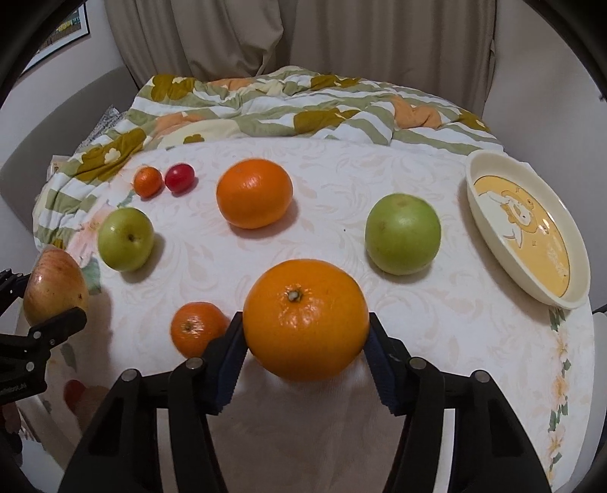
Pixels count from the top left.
Question: Give an estimate of the distance between point <380, 445> and point <438, 298>. Measure in mm. Roughly is fine.
Answer: 104 mm

Question: Could you tell me how far apart point <283, 215> and point <461, 232> really are? Measure in mm. Roughly is fine.
Answer: 155 mm

Question: depth check: point <253, 403> beyond point <461, 232>? Yes or no?
Answer: no

Question: what depth is point <246, 168> at
Measure in mm. Roughly is fine.
Answer: 154 mm

Question: What depth does the camera see point <380, 445> at? Measure in mm. Roughly is fine.
Answer: 96 mm

Question: For this image, determine the depth of point <283, 215>. Measure in mm. Roughly is fine.
Answer: 185 mm

